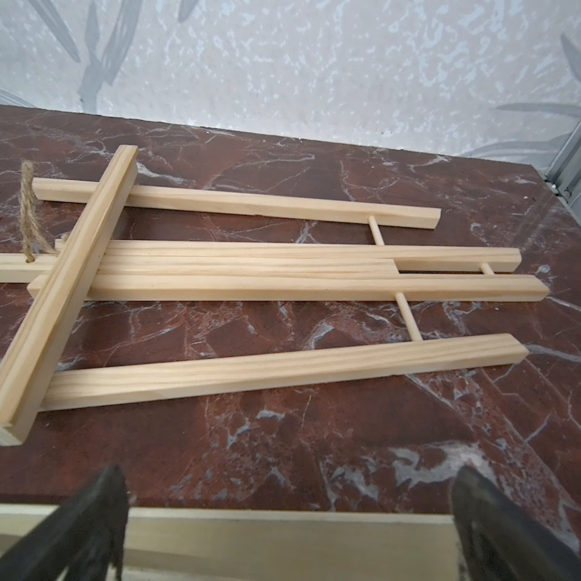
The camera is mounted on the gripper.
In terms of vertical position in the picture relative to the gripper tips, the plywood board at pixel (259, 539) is further down.
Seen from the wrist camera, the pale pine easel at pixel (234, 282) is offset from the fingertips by 36 mm to the left.
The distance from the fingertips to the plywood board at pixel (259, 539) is 62 mm.
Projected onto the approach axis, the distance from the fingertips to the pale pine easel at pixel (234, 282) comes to 133 mm.
